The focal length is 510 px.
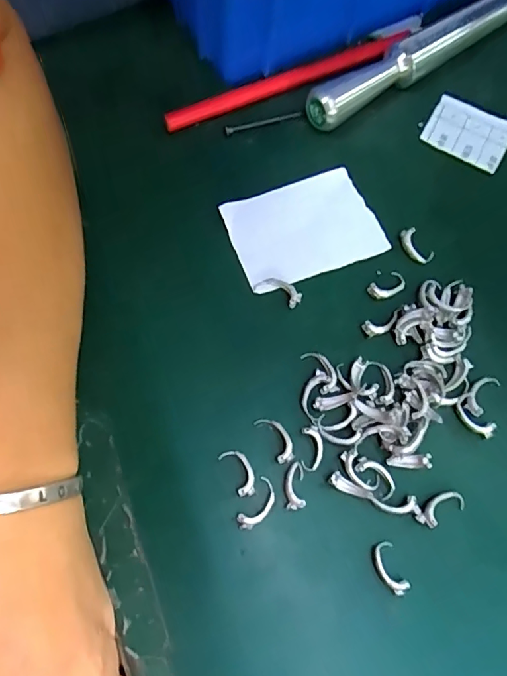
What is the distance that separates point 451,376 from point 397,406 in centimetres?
3.3

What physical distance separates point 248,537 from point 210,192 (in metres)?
0.173

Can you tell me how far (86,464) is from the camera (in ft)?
0.742

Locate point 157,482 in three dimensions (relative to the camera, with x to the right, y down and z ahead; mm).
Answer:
(-43, 64, 224)

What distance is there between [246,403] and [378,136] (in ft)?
0.568

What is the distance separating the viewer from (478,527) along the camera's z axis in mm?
225

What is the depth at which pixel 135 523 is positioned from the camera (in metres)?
0.218

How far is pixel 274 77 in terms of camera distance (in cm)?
29.0

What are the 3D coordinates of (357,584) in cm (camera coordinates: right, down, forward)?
(4.4, 10.6, 21.6)

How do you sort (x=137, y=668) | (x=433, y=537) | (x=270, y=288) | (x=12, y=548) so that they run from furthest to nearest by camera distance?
1. (x=270, y=288)
2. (x=433, y=537)
3. (x=137, y=668)
4. (x=12, y=548)

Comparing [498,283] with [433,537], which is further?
[498,283]

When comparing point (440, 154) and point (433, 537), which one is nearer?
point (433, 537)

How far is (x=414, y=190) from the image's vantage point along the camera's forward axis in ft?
0.927

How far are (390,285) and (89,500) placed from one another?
6.94 inches

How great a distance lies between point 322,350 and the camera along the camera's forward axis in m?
0.247

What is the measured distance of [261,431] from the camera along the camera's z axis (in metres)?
0.233

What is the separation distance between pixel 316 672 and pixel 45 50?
0.359 metres

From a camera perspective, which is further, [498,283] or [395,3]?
[395,3]

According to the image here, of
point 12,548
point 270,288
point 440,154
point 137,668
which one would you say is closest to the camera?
point 12,548

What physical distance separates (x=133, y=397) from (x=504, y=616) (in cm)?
18.7

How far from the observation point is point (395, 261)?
0.871ft

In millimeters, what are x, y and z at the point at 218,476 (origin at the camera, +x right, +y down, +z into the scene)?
(-16, 62, 226)

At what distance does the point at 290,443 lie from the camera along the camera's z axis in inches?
8.99
